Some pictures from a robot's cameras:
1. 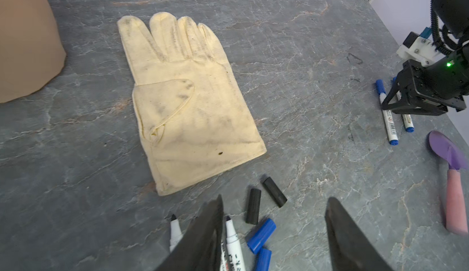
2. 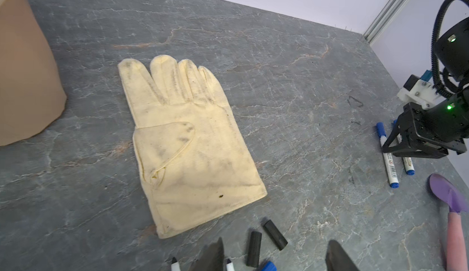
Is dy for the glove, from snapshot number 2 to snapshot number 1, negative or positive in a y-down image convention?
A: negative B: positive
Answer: A: negative
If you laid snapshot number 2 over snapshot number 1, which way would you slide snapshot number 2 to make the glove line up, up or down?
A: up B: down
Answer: A: up
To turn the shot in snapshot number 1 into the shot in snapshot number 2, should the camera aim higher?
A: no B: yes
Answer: B: yes
